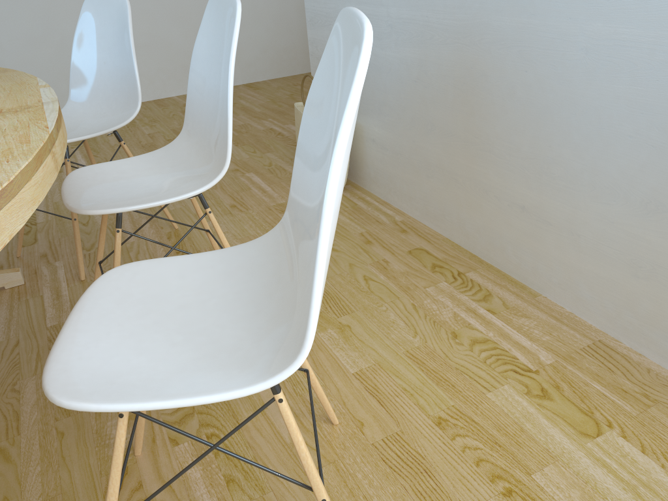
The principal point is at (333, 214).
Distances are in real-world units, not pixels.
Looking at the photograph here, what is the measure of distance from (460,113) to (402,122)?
0.35 metres

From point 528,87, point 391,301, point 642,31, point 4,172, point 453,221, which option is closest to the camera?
point 4,172

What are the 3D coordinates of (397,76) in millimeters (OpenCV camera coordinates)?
(231, -500, 2099)

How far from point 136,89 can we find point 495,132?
1.26 m

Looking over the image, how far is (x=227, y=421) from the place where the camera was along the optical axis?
4.39 feet

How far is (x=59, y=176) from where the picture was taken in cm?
306

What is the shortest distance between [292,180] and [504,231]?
3.14 feet

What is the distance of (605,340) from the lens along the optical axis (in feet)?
4.91

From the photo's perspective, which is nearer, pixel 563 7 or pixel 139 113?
pixel 563 7

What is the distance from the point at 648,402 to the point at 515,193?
0.65 meters

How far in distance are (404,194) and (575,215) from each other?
2.77ft

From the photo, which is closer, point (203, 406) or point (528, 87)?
point (203, 406)

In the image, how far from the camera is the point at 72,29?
4.20 meters

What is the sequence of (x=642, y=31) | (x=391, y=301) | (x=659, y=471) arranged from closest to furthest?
(x=659, y=471) → (x=642, y=31) → (x=391, y=301)

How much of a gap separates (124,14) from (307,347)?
1.78 metres

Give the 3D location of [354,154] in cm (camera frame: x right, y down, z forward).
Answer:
(9, -26, 257)

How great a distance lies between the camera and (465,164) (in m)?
1.87

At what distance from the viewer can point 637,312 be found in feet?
4.64

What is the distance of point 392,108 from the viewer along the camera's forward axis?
2.19 metres

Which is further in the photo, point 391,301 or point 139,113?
point 139,113

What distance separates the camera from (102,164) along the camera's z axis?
64.4 inches

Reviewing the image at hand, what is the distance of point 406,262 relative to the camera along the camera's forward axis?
6.38 ft

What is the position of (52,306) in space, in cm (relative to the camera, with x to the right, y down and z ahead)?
(-91, 30, 186)
